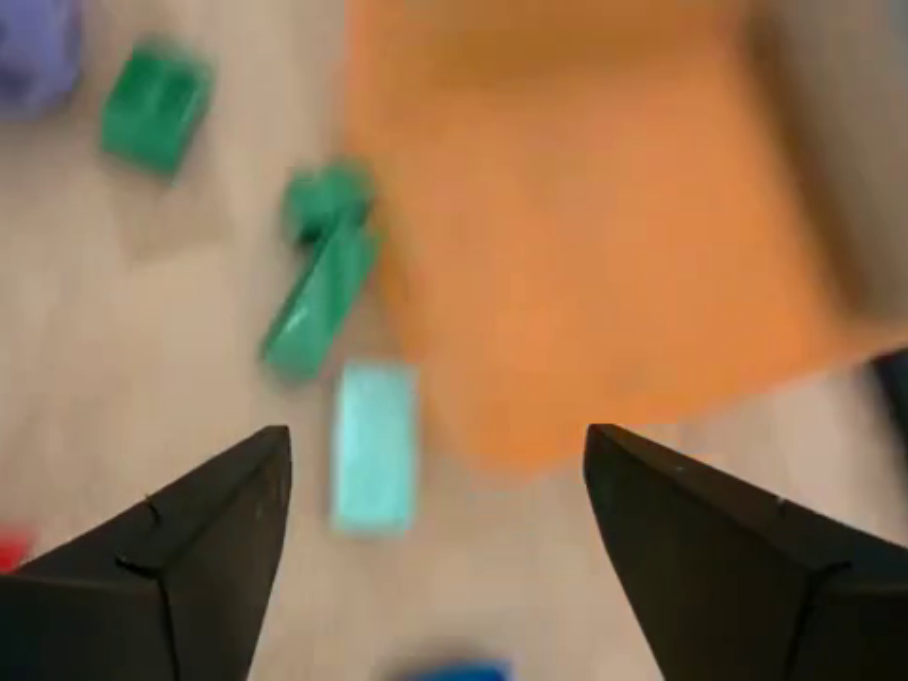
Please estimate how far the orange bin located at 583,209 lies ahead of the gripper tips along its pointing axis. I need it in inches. 8.4 in.
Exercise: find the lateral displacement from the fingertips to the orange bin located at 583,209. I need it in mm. Right: 92 mm.
